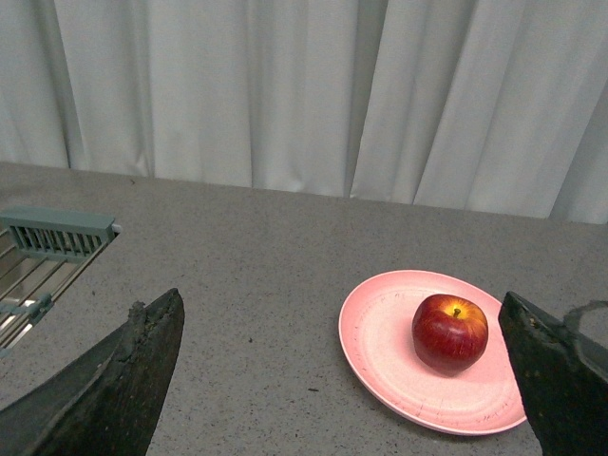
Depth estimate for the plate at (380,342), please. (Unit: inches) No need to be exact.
18 in.

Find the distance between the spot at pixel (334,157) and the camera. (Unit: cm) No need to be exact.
72 cm.

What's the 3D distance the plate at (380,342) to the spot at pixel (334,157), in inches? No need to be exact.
15 in.

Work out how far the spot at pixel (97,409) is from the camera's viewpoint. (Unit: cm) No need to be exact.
6 cm.

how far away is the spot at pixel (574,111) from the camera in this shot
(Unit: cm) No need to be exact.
63 cm.

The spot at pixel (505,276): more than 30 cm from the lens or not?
Yes.

